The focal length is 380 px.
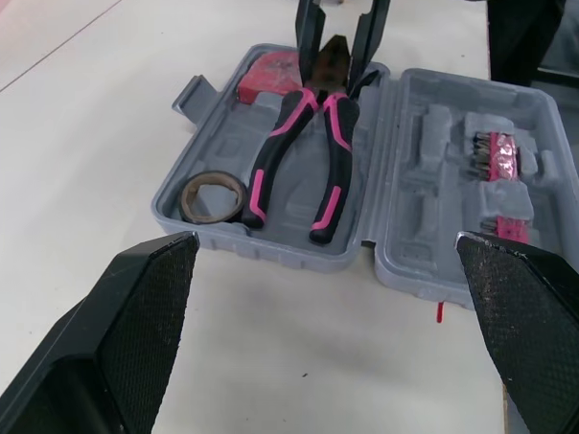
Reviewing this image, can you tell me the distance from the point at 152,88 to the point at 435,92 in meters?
0.233

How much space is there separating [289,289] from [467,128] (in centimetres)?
18.3

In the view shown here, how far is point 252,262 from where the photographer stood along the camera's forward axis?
212 millimetres

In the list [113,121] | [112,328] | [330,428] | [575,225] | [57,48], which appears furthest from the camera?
[57,48]

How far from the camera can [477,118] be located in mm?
280

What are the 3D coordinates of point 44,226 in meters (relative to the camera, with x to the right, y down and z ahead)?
(-0.147, 0.006, 0.225)

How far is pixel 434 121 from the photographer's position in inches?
10.84

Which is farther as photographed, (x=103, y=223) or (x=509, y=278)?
(x=103, y=223)

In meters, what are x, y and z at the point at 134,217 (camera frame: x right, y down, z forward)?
(-0.094, 0.000, 0.230)

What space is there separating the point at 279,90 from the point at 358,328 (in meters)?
0.185

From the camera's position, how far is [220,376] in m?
0.177

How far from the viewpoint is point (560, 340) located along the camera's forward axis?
0.207ft

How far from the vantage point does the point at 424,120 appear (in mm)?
277

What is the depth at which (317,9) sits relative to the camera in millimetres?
248

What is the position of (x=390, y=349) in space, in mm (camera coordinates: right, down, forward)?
(50, 65, 186)

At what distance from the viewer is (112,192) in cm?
24.2

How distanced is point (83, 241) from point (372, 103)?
22.1 centimetres

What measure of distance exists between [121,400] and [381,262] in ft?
0.500

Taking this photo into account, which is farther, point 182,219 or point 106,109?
point 106,109

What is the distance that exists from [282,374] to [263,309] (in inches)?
1.31

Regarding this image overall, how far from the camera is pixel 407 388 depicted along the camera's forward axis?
175 mm

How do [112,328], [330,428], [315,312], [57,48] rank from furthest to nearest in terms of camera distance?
[57,48] → [315,312] → [330,428] → [112,328]
